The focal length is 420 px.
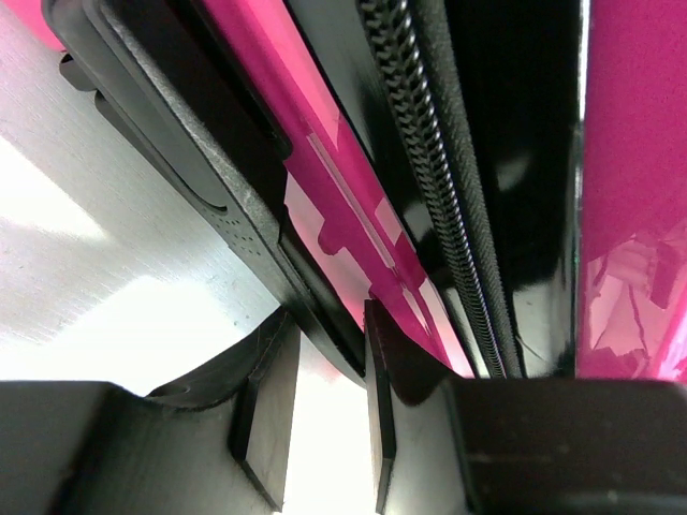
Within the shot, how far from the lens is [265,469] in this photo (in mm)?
62

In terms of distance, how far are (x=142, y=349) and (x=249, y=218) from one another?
83 millimetres

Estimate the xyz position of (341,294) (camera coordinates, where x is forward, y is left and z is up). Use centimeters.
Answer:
(12.9, 0.1, -1.0)

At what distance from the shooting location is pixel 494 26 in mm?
64

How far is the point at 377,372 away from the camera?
8.3 cm

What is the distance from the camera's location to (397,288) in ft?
0.426

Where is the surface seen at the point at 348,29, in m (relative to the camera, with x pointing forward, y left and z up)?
(0.070, 0.000, 0.039)

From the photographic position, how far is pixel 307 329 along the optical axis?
111 mm

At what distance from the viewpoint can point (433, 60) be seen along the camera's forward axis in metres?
0.069

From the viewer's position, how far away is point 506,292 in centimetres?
11.6

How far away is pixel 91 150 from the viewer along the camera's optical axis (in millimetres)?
123

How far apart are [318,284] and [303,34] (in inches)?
2.43

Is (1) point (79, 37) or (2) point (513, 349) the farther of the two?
(2) point (513, 349)

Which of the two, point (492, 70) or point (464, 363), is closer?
point (492, 70)

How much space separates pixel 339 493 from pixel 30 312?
228 mm

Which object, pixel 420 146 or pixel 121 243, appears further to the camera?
pixel 121 243

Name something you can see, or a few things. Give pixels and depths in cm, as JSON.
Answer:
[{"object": "pink shell", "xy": [633, 161], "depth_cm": 7.1}, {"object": "black moulded handle", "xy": [173, 119], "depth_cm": 7.5}]

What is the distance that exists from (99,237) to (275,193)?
69mm
